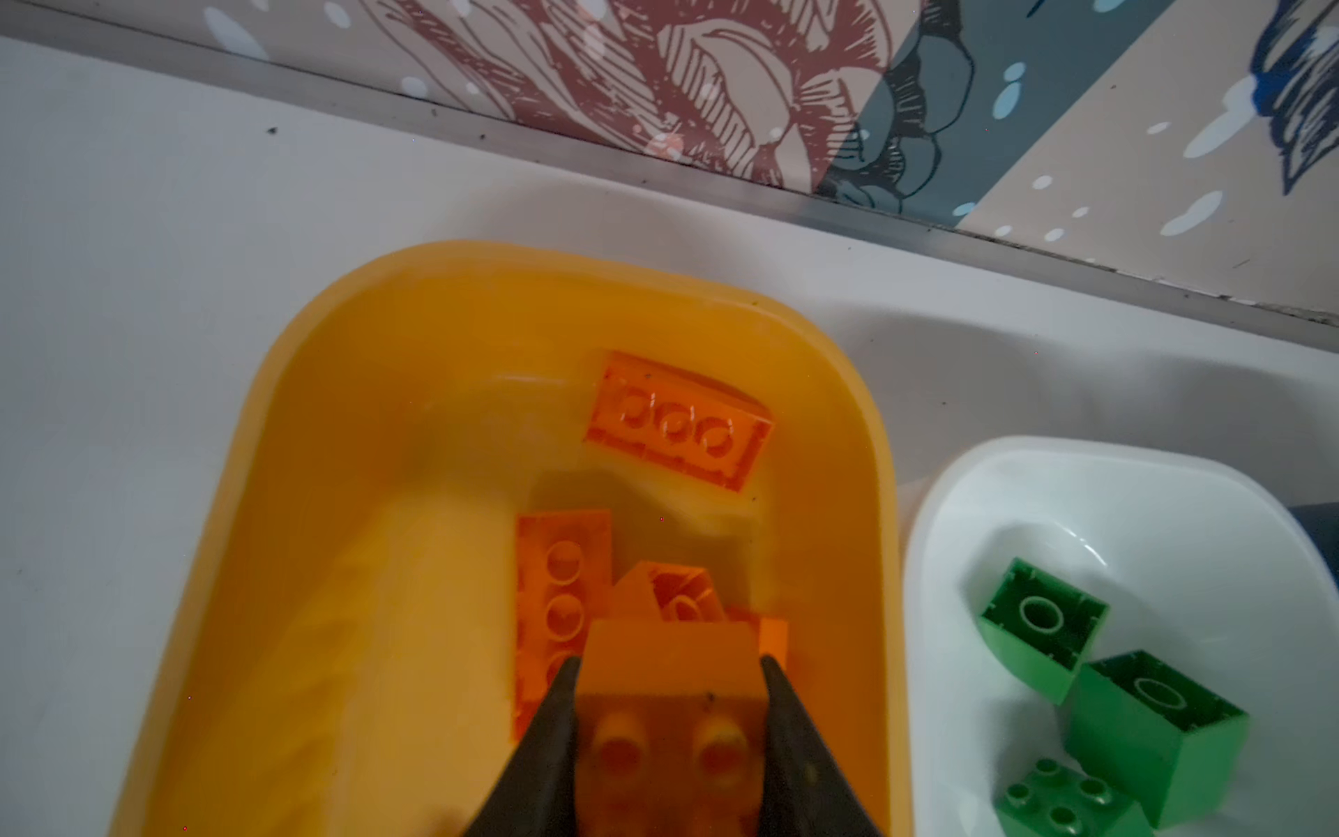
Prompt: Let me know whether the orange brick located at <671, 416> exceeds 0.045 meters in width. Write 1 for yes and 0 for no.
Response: 0

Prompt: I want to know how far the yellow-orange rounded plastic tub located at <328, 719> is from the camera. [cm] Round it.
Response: 14 centimeters

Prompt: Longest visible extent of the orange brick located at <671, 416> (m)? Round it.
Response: 0.06 meters

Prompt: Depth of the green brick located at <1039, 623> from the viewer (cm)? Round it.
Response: 18 centimeters

